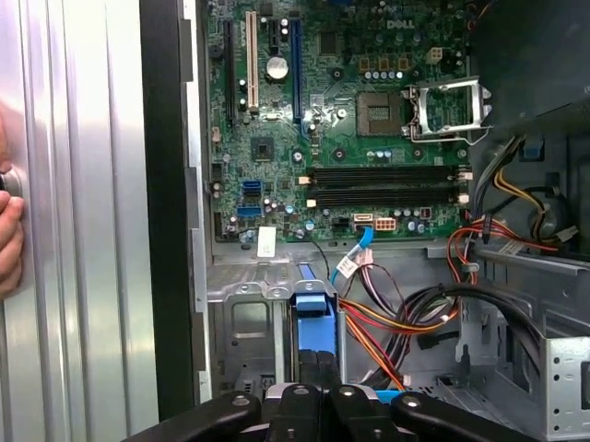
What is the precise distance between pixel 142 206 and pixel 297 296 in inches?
8.71

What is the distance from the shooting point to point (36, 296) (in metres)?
0.354

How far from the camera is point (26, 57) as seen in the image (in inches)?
13.53

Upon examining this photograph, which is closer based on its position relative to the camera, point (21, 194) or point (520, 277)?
point (520, 277)

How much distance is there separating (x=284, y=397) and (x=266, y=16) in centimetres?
33.4

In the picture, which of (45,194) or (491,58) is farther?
(45,194)

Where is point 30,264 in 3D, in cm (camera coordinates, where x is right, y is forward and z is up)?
(-25.8, 35.2, -3.8)

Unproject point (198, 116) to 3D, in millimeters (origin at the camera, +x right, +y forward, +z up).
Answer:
(-51, 191, 57)

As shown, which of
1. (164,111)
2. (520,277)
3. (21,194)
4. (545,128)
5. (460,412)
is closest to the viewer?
(460,412)

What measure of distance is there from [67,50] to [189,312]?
12.25 inches

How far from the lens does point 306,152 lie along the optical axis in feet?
1.123

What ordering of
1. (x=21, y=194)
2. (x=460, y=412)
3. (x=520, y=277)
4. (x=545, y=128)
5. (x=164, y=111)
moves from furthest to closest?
(x=21, y=194) → (x=545, y=128) → (x=520, y=277) → (x=164, y=111) → (x=460, y=412)

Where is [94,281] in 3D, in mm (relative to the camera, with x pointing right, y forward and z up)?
(-198, 357, -55)

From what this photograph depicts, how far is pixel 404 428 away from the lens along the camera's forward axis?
0.107 m

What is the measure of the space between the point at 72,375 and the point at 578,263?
440 mm

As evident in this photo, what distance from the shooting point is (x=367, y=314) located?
0.976ft

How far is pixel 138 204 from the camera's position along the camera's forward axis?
14.03 inches

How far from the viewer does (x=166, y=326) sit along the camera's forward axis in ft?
0.612

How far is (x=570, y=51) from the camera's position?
0.235 m

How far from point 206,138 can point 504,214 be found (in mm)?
301

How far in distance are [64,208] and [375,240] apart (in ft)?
1.003

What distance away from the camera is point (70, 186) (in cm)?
35.2

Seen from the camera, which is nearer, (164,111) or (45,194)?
(164,111)
